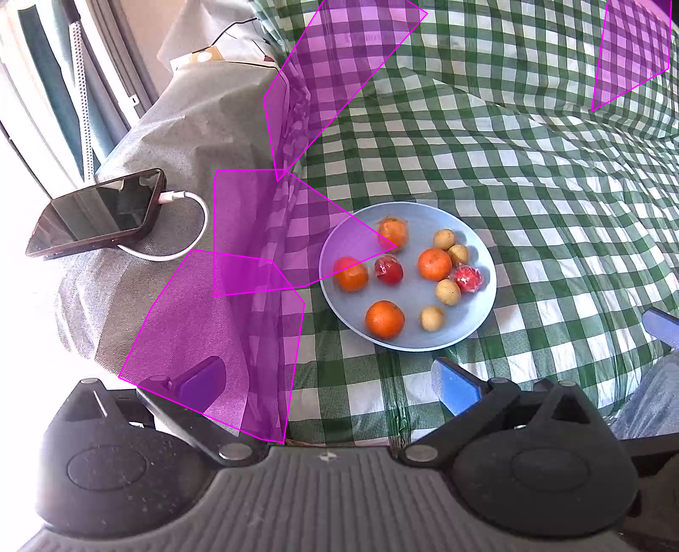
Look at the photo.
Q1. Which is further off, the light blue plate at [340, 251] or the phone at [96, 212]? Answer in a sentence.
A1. It would be the light blue plate.

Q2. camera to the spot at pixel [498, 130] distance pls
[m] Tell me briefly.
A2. 0.502m.

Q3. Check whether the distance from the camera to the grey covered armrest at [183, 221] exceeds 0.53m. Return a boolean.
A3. false

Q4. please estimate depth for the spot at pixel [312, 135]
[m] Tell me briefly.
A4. Estimated at 0.527m.

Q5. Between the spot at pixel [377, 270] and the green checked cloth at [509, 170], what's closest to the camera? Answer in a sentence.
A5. The spot at pixel [377, 270] is nearer the lens.

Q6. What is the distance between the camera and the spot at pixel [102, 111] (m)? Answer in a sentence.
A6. Its depth is about 0.569m.

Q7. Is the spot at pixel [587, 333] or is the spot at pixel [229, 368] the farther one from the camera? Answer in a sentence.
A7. That's the spot at pixel [587, 333].

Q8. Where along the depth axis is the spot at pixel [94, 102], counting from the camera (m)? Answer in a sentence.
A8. I'd estimate 0.513m.

